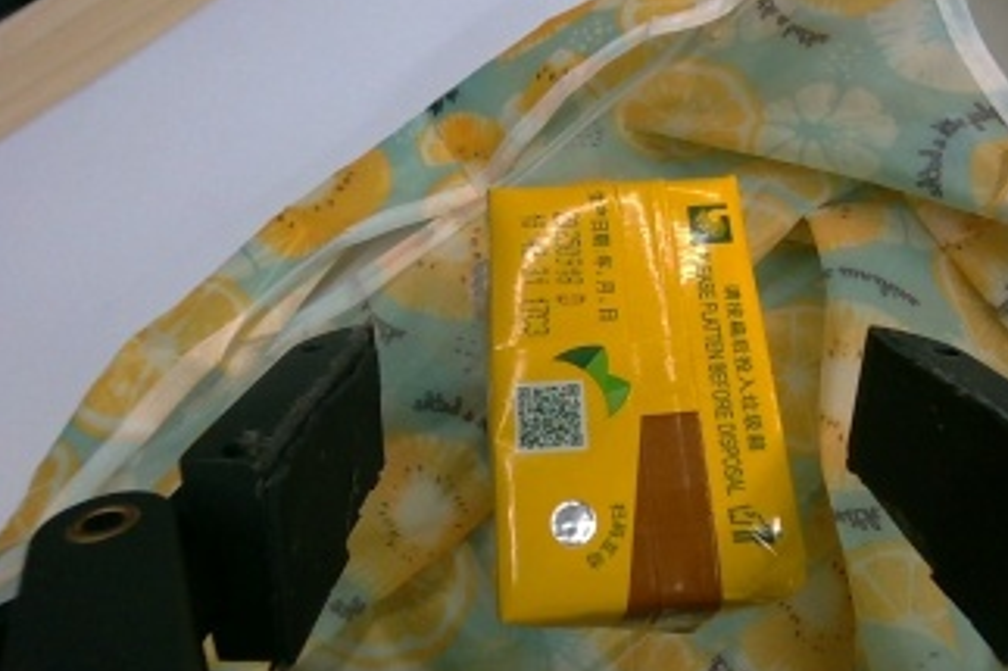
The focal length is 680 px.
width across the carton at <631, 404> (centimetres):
4
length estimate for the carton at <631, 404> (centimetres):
6
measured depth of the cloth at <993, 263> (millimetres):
177
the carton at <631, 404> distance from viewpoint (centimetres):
9
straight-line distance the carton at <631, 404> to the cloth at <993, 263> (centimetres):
14
